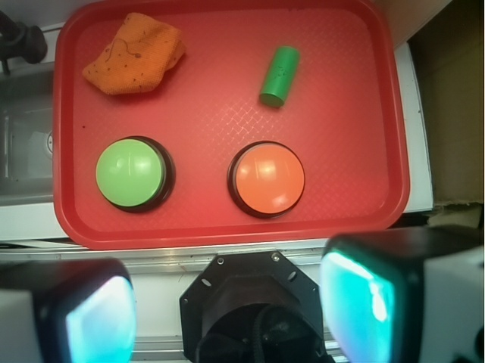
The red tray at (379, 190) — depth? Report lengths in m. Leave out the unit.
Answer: 0.294
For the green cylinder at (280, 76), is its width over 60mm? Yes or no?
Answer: No.
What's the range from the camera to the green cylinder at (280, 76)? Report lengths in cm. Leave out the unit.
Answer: 27.6
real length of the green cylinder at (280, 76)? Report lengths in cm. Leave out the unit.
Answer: 7.1
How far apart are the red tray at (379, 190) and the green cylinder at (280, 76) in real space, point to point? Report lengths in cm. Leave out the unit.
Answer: 17.9
